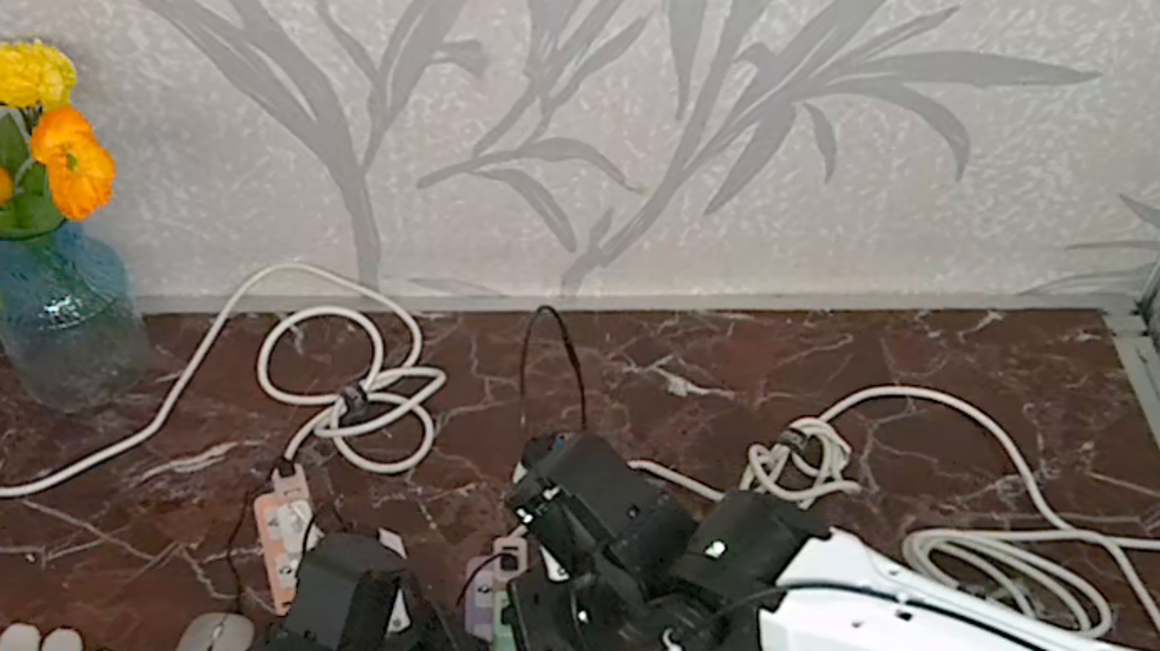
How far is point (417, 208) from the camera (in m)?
1.19
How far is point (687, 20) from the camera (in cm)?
103.9
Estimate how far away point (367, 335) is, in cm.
113.9
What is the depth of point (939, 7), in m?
1.03
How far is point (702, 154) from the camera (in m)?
1.15
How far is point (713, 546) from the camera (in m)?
0.60
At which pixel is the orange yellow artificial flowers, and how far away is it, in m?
(30, 161), 0.808 m
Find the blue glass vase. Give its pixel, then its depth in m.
(74, 337), 1.085 m
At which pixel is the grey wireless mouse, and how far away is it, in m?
(208, 635), 0.975 m
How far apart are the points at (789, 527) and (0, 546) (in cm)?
74.2
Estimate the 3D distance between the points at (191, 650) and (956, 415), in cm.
71.0
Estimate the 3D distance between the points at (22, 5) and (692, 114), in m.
0.58
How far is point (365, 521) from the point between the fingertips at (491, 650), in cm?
20.5
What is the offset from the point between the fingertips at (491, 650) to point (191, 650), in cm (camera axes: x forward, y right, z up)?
3.9, -23.7, -0.8
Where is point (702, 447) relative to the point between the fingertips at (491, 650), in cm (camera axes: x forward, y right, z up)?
19.3, 18.8, 14.7
